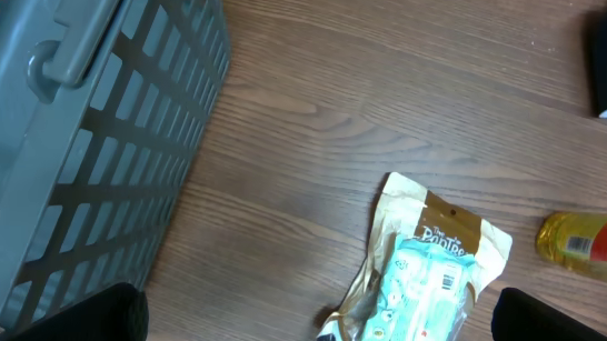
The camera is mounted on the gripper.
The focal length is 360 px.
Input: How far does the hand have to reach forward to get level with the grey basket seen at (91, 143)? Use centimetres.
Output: Estimated 8.9 centimetres.
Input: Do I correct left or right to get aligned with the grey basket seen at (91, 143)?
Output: Looks like left.
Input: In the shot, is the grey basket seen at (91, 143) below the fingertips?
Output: No.
